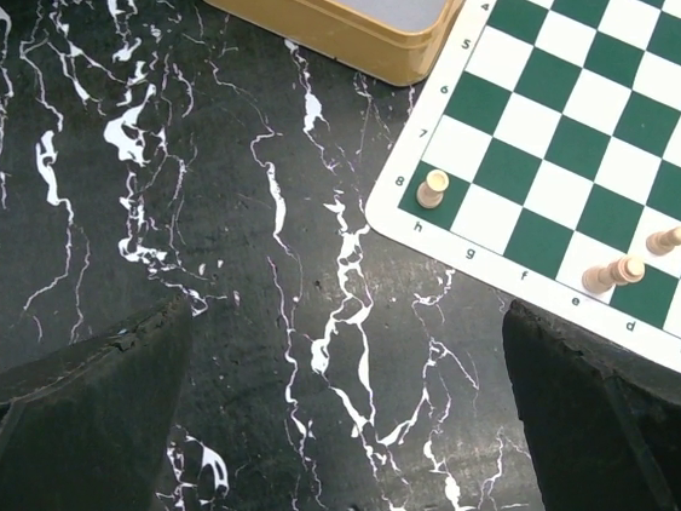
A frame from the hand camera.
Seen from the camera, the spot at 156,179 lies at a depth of 34.5cm.
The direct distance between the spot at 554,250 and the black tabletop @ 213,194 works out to 22.4cm.
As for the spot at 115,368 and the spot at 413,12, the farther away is the spot at 413,12.
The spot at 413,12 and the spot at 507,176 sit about 13.5cm from each other.
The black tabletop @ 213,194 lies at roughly 34.3cm from the camera.
